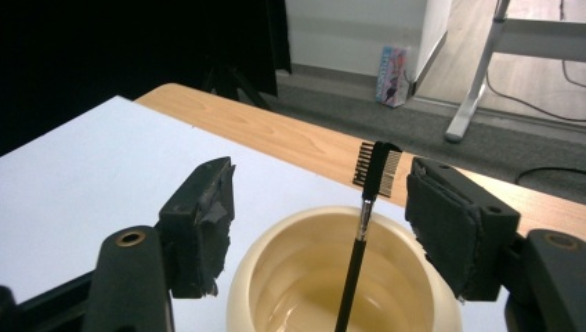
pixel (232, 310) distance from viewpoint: 5.2 inches.
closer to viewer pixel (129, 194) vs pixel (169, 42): Pixel (129, 194).
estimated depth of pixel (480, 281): 2.8 inches.
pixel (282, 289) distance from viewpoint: 7.5 inches.
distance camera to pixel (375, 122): 56.1 inches.
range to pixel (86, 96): 38.6 inches.
